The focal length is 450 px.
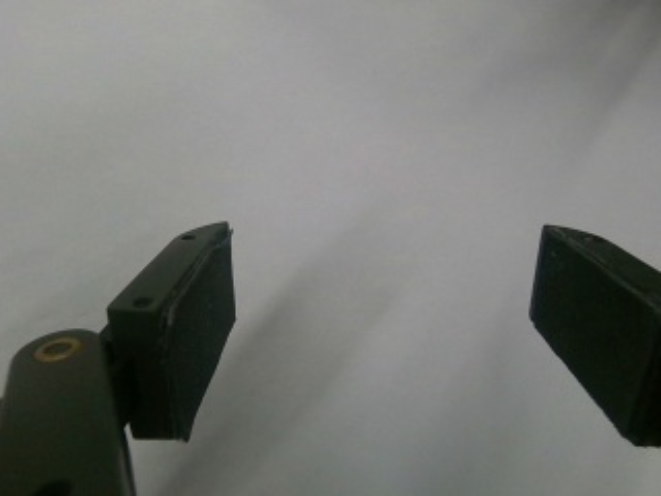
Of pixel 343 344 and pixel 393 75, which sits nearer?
pixel 343 344

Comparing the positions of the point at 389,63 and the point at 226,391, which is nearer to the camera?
the point at 226,391

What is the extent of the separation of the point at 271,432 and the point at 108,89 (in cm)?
13.0

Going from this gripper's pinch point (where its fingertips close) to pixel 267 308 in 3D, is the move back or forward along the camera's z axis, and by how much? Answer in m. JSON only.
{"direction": "forward", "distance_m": 0.031}

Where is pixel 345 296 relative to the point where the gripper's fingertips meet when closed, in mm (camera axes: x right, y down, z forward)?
(-7, 14, 38)

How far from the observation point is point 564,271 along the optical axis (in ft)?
0.29

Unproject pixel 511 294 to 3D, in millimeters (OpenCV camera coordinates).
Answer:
(66, 17, 161)

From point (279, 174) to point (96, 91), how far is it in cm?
7.1

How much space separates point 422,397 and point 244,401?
0.06 m

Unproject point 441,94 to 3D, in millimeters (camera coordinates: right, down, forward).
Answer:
(48, -66, 192)

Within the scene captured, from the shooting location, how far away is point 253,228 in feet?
0.50

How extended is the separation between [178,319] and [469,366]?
0.11 metres

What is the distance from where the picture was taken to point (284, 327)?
0.463 ft

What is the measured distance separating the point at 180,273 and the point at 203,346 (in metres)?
0.01

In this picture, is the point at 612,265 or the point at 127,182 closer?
the point at 612,265

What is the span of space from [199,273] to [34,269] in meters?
0.08

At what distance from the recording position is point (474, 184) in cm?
17.7

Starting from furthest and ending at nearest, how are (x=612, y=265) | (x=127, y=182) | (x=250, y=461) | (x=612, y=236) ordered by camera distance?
(x=612, y=236), (x=127, y=182), (x=250, y=461), (x=612, y=265)

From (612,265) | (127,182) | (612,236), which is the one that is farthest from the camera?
(612,236)

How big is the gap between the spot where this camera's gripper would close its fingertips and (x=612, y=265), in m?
0.05

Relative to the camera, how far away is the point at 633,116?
0.690 feet

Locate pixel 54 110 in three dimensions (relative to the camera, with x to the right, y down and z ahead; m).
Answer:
(-0.094, -0.047, 0.154)

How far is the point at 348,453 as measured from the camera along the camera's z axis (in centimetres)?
13.1

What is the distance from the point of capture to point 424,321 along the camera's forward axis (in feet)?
0.50

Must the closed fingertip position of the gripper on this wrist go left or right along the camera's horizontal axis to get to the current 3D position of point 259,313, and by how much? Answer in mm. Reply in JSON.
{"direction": "left", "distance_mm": 34}

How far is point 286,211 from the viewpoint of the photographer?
15.6cm

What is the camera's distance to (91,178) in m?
0.15
